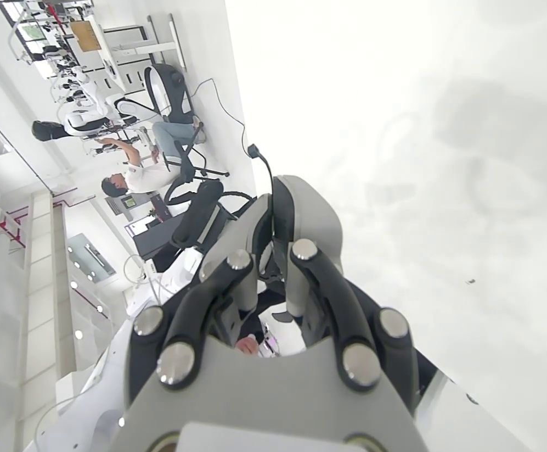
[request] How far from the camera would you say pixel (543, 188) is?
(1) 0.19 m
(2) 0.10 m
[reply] 1
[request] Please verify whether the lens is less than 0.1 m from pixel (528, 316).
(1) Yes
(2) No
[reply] 2
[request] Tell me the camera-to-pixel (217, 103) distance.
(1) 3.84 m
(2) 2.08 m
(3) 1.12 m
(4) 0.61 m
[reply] 2
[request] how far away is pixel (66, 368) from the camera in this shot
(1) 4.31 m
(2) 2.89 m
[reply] 1
